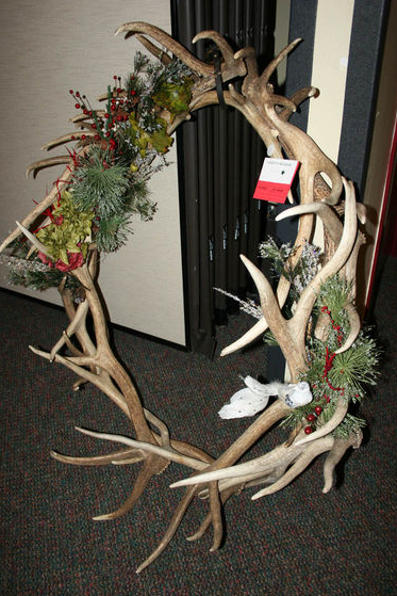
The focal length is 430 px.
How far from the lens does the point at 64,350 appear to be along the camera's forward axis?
2.65 metres

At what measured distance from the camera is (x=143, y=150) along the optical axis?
1344mm

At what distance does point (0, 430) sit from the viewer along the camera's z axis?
2.07 m

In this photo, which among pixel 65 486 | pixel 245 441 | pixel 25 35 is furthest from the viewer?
pixel 25 35

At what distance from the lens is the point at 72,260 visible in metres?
1.32

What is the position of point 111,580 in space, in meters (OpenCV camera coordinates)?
(-0.30, 0.98, 1.46)

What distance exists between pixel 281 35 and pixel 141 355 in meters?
2.38

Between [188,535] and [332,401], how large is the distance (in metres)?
0.86

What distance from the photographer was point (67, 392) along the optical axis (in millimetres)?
2284

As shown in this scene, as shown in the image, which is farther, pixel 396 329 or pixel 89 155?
pixel 396 329

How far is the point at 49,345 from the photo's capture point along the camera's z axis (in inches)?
106

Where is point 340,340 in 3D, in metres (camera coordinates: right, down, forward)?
(0.39, 0.12, 1.17)

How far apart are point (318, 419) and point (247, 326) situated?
1592 mm

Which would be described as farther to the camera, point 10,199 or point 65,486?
point 10,199

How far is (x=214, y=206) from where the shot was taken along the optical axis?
91.8 inches

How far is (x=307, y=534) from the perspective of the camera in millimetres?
1575

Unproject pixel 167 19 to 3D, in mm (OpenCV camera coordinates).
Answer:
(-127, -1139, 1765)

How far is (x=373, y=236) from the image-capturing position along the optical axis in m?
1.85

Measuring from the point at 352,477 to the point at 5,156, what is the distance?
8.47 ft

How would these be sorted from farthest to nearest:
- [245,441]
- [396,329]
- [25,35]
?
[396,329] → [25,35] → [245,441]

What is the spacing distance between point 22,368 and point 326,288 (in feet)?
6.50

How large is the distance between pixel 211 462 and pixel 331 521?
0.52 m

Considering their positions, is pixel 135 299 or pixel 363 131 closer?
pixel 363 131
